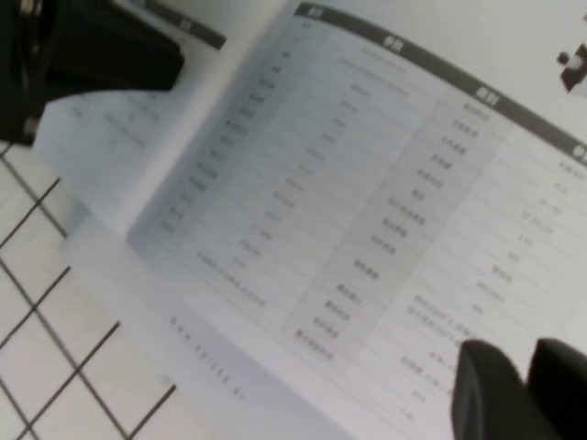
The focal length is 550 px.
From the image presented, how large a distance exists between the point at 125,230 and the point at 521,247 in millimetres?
197

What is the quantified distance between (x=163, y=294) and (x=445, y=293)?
0.141m

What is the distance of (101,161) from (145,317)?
9.0cm

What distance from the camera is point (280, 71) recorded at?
0.293 metres

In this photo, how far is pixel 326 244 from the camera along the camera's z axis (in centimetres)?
25.8

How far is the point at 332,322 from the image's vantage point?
0.249 m

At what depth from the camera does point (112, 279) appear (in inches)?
11.88

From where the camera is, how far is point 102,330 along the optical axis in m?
0.305

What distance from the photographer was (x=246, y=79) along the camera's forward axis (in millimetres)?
297

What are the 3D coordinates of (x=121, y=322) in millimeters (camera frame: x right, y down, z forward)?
(-90, 48, 296)

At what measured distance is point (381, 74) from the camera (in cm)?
27.3

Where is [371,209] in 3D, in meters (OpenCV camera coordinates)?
(0.037, -0.010, 0.257)

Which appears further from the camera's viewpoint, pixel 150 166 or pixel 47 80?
pixel 150 166

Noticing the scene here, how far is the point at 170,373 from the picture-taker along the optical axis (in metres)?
0.282

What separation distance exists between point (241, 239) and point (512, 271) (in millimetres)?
123

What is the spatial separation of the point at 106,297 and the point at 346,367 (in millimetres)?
138

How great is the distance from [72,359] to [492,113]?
0.819 feet

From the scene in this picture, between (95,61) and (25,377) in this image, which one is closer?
(95,61)

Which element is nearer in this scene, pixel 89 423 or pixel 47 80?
pixel 47 80

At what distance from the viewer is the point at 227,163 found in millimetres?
285

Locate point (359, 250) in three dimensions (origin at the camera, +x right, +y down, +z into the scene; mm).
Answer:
(31, 9, 254)
